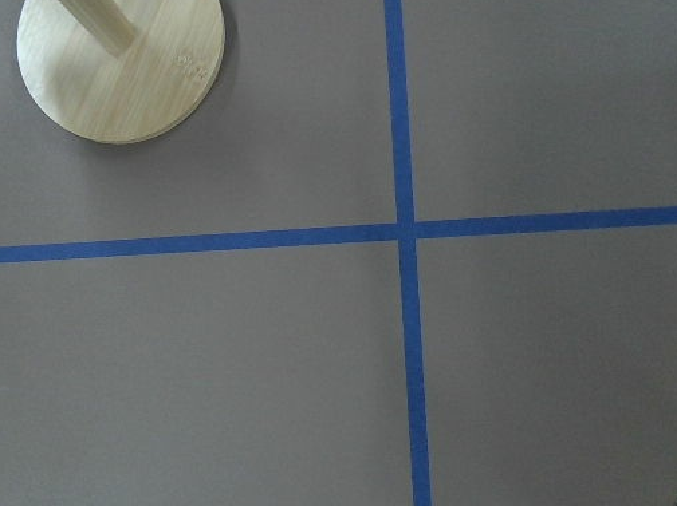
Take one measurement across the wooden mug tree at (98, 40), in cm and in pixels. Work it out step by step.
True size ~ 12.6 cm
Edges: (18, 40), (223, 40)
Size in pixels = 223 - 18 = 205 px
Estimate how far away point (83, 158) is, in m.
0.385
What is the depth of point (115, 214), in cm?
38.1
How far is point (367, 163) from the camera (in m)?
0.363
